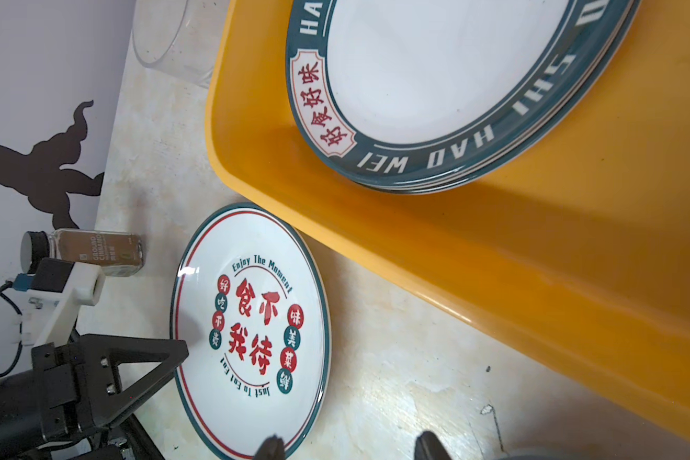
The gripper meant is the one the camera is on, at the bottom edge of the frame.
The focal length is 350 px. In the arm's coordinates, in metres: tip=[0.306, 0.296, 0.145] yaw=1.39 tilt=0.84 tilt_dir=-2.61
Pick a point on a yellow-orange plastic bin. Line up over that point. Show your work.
Yellow-orange plastic bin: at (656, 253)
Spot straight below the gripper: (481, 374)
Offset right in the picture ≈ 0.080 m
Offset up in the picture ≈ 0.057 m
Picture right, in the arm's axes = (cos(yaw), sin(yaw)) = (cos(1.39), sin(1.39)) = (0.180, 0.984)
Picture up, in the arm's axes = (-sin(yaw), cos(yaw)) = (-0.984, 0.180)
Move = offset right × picture right + offset up × picture up = 0.080 × (0.180, 0.984) + 0.057 × (-0.984, 0.180) = (-0.042, 0.089) m
Target = tip + move = (0.306, 0.296) + (-0.042, 0.089) = (0.264, 0.385) m
Distance to move = √((-0.042)² + 0.089²) = 0.098 m
Already lined up (within 0.02 m)? 0.098 ≥ 0.02, so no
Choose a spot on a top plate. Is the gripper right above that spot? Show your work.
Top plate: at (454, 48)
Spot straight below the gripper: (481, 374)
Offset right in the picture ≈ 0.004 m
Offset up in the picture ≈ 0.165 m
Picture right, in the arm's axes = (cos(yaw), sin(yaw)) = (cos(1.39), sin(1.39)) = (0.180, 0.984)
Picture up, in the arm's axes = (-sin(yaw), cos(yaw)) = (-0.984, 0.180)
Move = offset right × picture right + offset up × picture up = 0.004 × (0.180, 0.984) + 0.165 × (-0.984, 0.180) = (-0.162, 0.034) m
Target = tip + move = (0.306, 0.296) + (-0.162, 0.034) = (0.144, 0.330) m
Distance to move = √((-0.162)² + 0.034²) = 0.166 m
Lined up (within 0.02 m)? 0.166 ≥ 0.02, so no
